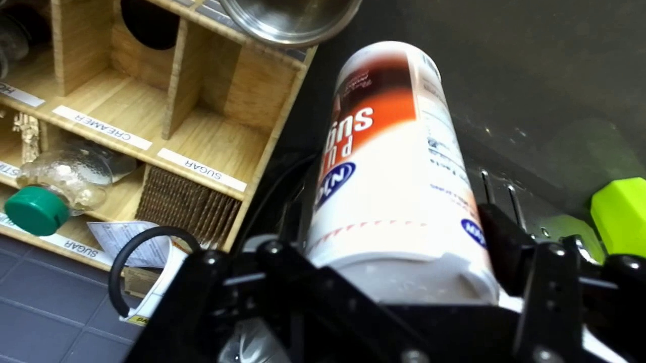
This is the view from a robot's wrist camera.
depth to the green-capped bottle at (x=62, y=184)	301 millimetres
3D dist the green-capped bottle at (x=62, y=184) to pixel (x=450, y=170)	302 millimetres
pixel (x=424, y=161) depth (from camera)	160 millimetres
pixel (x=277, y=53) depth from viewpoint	284 millimetres
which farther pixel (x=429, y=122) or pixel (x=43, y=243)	pixel (x=43, y=243)
